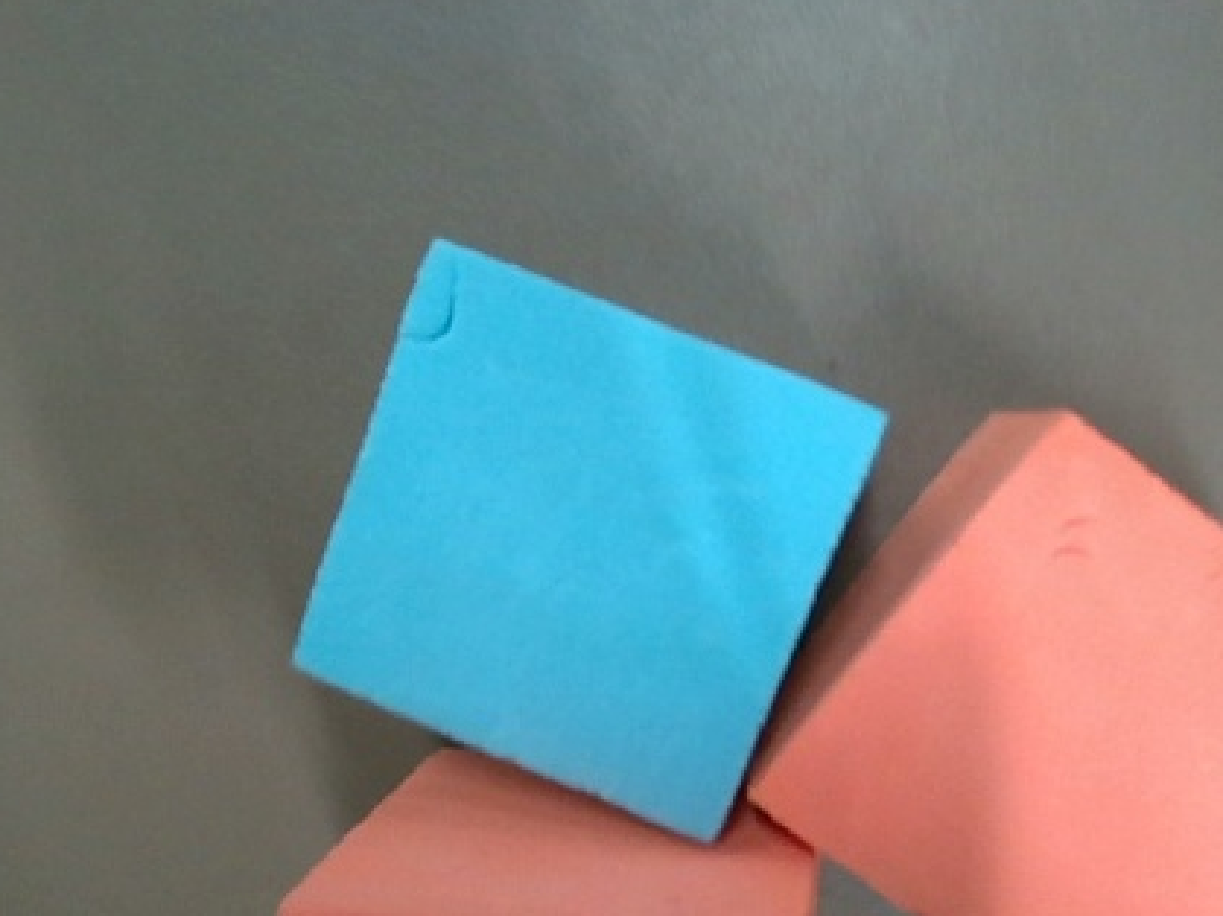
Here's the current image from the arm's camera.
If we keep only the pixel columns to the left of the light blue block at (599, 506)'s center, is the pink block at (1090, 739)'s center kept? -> no
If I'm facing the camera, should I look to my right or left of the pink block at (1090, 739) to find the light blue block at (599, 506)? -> right
